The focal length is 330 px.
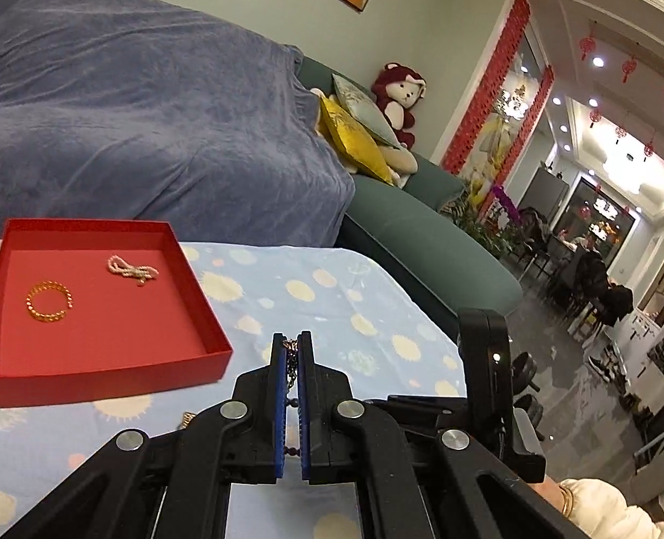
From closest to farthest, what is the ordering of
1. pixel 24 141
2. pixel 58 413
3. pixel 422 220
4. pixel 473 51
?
pixel 58 413 → pixel 24 141 → pixel 422 220 → pixel 473 51

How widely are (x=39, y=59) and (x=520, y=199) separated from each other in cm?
631.4

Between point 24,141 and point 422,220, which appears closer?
point 24,141

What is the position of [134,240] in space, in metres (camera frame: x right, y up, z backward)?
(-0.275, 0.041, -0.410)

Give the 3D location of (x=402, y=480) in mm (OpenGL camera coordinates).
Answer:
(15, -42, -57)

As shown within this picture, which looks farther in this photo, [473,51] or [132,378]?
[473,51]

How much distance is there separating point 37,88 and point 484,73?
2.592 m

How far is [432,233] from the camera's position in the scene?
4.114ft

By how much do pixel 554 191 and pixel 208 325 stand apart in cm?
612.5

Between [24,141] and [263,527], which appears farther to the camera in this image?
[24,141]

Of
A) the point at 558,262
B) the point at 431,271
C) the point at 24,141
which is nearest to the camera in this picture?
the point at 24,141

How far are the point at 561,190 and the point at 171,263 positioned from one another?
614.3 cm

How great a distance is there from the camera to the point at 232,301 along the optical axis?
17.62 inches

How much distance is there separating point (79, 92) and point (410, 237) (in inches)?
50.72

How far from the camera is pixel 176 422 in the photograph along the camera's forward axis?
0.265m

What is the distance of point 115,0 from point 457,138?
2.272 metres

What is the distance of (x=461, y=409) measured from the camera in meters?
0.215

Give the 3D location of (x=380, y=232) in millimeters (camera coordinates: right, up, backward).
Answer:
(184, 138, -1251)

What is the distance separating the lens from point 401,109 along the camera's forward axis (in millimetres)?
2150

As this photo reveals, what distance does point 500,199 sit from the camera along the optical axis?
8.492 ft

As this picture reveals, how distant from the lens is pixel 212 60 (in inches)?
45.61

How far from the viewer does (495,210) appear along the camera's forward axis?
10.080 ft

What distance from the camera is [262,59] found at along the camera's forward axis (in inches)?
53.60
